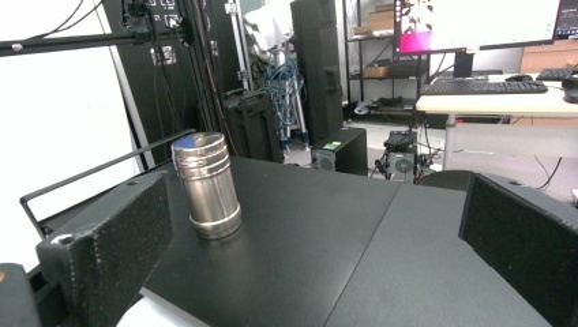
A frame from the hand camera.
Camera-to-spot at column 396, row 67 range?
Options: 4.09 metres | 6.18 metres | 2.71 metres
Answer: 2.71 metres
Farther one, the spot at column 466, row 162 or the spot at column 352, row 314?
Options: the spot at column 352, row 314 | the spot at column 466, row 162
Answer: the spot at column 466, row 162
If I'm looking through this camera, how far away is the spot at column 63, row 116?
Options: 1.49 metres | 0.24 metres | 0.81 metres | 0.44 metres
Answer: 1.49 metres
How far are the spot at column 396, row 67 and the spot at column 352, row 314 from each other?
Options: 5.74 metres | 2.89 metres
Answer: 2.89 metres
